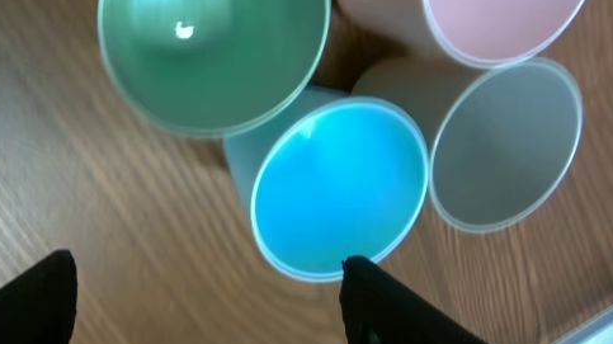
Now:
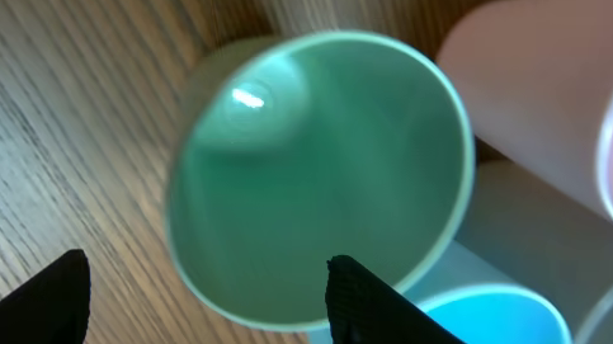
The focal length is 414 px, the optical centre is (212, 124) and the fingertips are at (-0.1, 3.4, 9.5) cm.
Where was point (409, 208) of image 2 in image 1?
[286, 52]
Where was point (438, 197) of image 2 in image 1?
[308, 42]
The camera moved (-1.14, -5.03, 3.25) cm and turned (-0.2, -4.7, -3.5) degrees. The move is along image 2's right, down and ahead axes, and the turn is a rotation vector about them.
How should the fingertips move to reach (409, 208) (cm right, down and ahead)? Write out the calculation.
In image 1: (286, 52)
Lens distortion: small
With the camera's turn undone = (286, 52) rotated by (0.2, 4.7, 3.5) degrees = (326, 55)
Shift in y = 55 - 208 = -153 px
Pixels from centre = 55 - 124 = -69 px
Depth = (focal length × move down - pixels from centre × move ahead) / shift = (414 × (-5.03) - (-69) × 3.25) / (-153) = (-2082.42 - (-224.25)) / (-153) = -1858.17 / (-153) = 12.1 cm
Right of the camera = (x - centre x) × depth / focal length = (409 - 212) × 12.1 / 414 = 5.8 cm
Down from the camera = (y - centre y) × depth / focal length = (208 - 124) × 12.1 / 414 = 2.5 cm
Offset = (right, down, depth) - fingertips = (5.8, 2.5, 12.1) - (-0.1, 3.4, 9.5) = (5.9, -0.9, 2.6) cm
Between the fingers? no
